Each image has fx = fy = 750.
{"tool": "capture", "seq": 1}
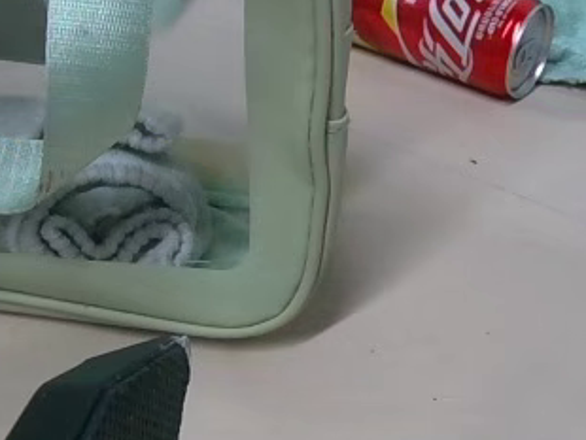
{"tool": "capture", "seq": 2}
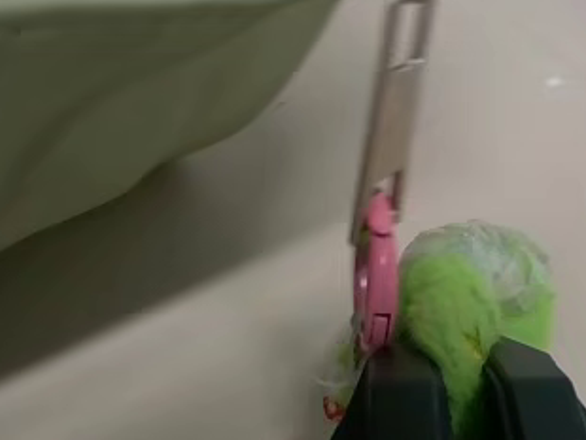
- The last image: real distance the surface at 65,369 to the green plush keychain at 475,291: 7 centimeters
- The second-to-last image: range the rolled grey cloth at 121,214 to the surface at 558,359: 15 centimeters
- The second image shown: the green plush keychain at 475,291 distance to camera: 9 centimeters
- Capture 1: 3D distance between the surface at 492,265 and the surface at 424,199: 5 centimeters
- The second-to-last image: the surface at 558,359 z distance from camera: 25 centimeters
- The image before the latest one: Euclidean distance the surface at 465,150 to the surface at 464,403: 17 centimeters
